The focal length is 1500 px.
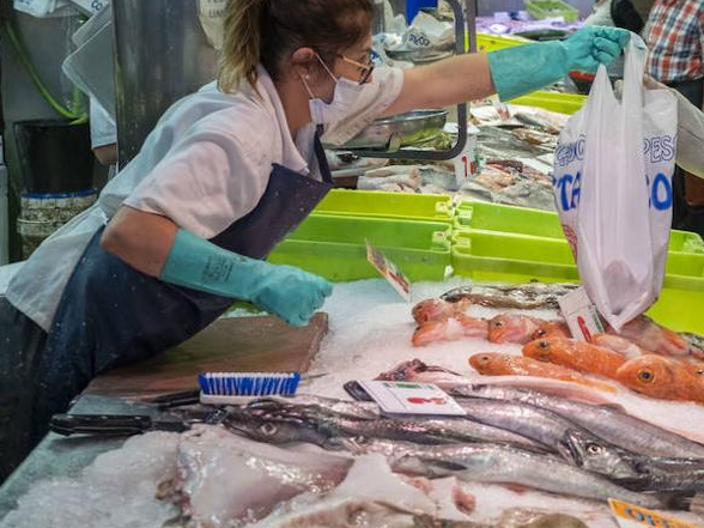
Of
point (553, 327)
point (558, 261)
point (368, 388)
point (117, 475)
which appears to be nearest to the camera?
point (117, 475)

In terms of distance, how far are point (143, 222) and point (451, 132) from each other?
374 centimetres

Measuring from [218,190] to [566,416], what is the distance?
2.99ft

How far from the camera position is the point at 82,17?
285 inches

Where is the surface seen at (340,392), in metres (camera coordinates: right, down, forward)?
(-0.02, 0.26, 3.12)

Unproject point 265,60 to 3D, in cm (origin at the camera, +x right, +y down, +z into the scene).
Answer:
(-20, -46, 343)

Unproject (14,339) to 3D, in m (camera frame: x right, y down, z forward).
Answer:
(-0.80, 0.18, 3.74)

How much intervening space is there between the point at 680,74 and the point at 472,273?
5.32 meters

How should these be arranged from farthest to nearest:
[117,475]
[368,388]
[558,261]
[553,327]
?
[558,261]
[553,327]
[368,388]
[117,475]

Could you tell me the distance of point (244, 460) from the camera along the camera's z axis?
253 centimetres

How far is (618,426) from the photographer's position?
2.86m

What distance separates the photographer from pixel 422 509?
7.97 ft

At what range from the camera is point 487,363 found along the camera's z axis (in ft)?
10.8

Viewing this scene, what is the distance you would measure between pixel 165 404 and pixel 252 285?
14.4 inches

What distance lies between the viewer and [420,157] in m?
5.32

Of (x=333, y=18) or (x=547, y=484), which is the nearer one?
(x=547, y=484)

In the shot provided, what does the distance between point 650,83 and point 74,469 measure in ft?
6.10

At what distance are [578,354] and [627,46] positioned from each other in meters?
1.00

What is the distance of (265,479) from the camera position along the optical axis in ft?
8.18

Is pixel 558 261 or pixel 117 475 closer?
pixel 117 475

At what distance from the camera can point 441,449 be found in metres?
2.68

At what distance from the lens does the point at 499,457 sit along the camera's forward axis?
8.67ft

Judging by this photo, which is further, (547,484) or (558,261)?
(558,261)
